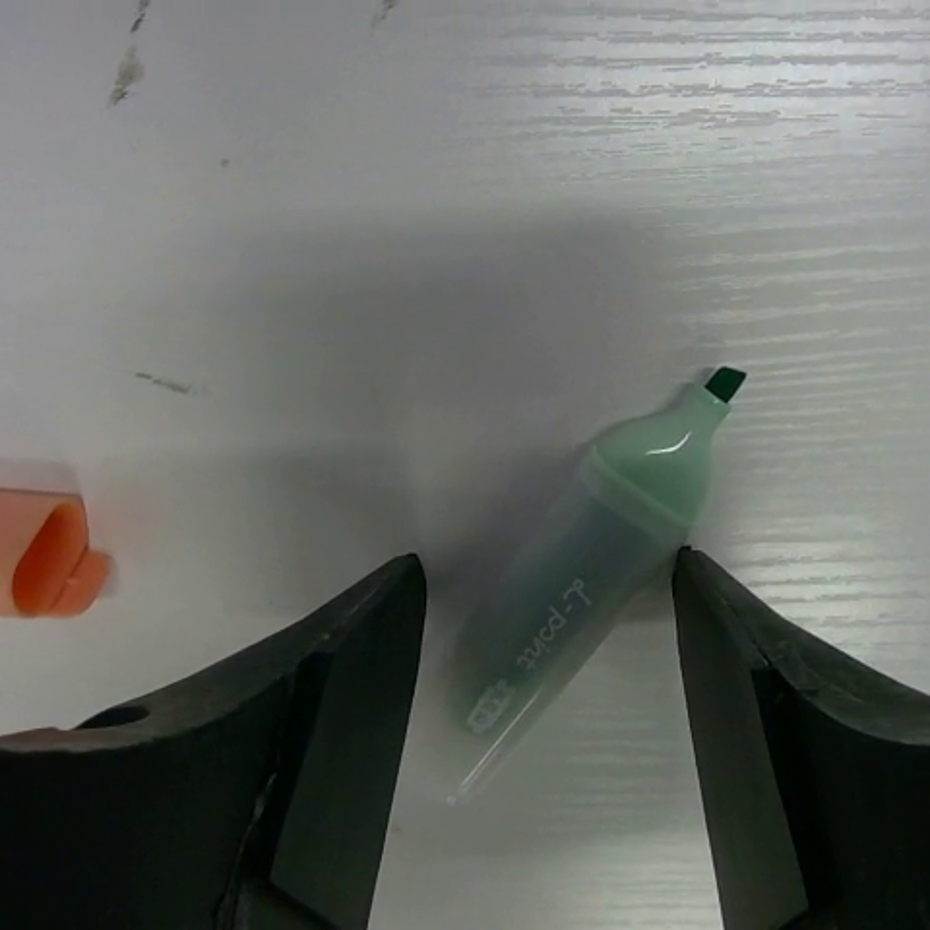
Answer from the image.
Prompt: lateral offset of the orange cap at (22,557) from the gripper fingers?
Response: 9.5 cm left

